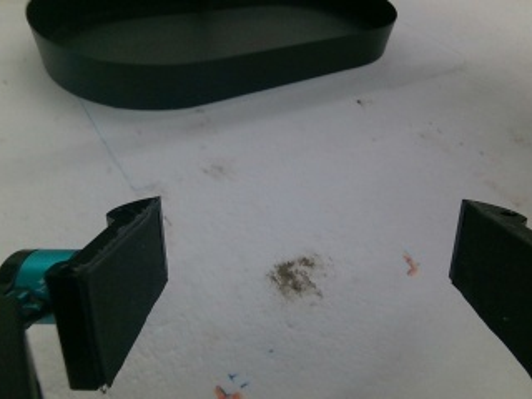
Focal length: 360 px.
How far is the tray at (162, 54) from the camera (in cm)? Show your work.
Physical size ≈ 25.2 cm
Opposite edges: (40, 54), (381, 54)
Apparent size = 381 - 40 = 341 px
Distance from the camera = focal length × physical size / apparent size = 360 × 25.2 / 341 = 26.6 cm
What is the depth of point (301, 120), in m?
0.24
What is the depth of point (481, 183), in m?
0.22
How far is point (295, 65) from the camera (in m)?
0.26
